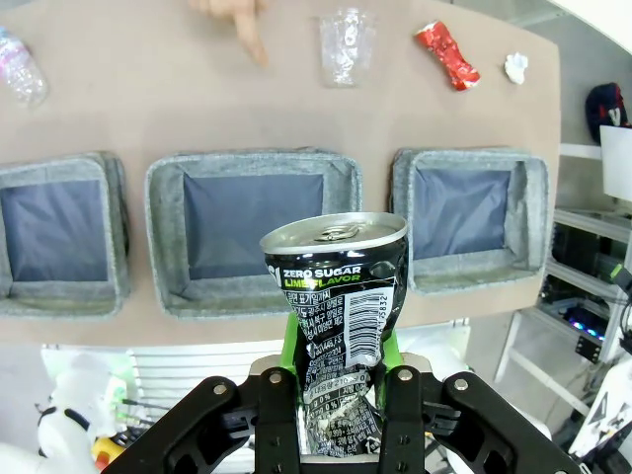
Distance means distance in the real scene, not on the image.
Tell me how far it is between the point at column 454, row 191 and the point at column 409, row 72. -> About 21.5 centimetres
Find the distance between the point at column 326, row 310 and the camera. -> About 10.4 centimetres
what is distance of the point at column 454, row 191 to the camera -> About 58.5 centimetres
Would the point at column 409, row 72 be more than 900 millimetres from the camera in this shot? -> No
